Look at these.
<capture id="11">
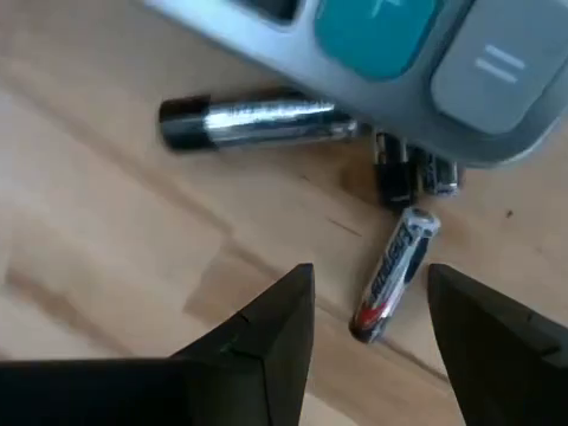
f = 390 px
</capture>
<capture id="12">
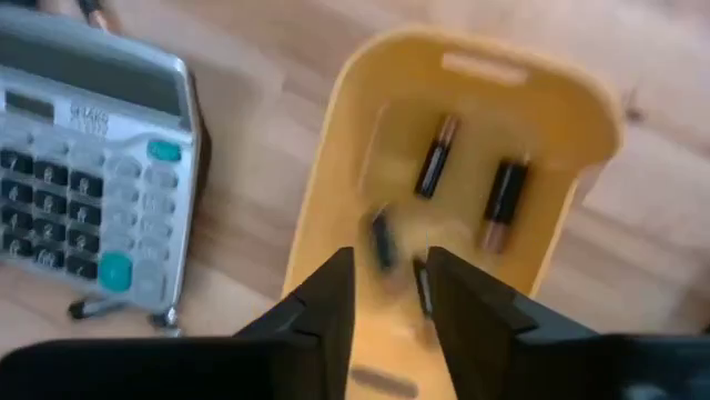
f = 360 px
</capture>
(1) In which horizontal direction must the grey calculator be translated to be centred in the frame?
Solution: right
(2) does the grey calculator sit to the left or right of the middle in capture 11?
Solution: right
